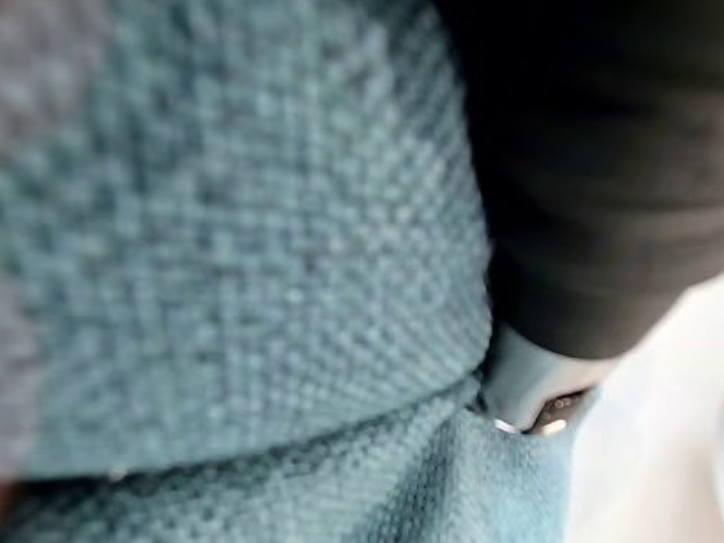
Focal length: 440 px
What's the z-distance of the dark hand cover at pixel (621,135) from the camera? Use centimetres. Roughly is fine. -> Around 5cm
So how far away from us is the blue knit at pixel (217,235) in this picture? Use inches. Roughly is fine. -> Around 2in
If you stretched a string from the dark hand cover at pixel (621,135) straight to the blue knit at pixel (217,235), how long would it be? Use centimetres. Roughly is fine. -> Around 5cm
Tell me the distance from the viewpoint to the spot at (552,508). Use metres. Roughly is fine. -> Around 0.09m
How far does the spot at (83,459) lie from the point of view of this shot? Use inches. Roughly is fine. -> Around 2in
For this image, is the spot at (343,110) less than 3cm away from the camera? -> No
